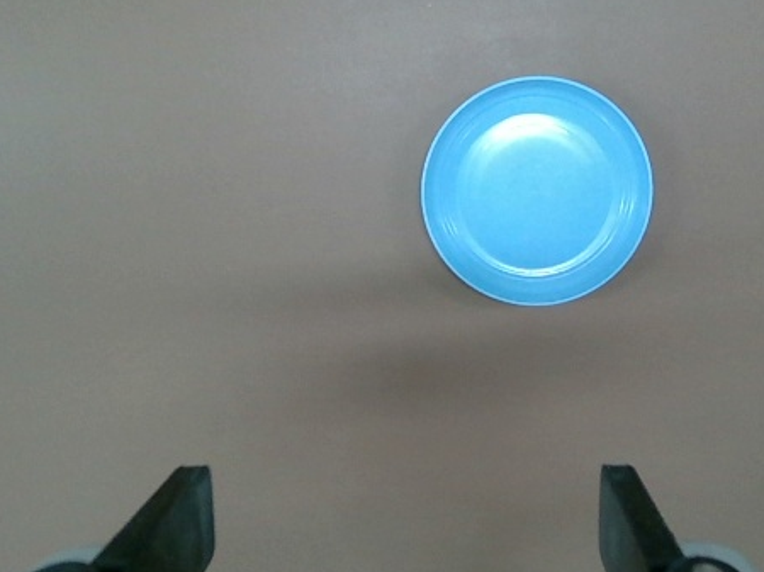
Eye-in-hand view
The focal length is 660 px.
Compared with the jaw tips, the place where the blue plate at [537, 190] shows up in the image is higher.
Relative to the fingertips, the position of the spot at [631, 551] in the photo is lower.
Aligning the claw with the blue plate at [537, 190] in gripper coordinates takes 9 cm to the right and 6 cm up.
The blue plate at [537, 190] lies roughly 43 cm from the fingertips.
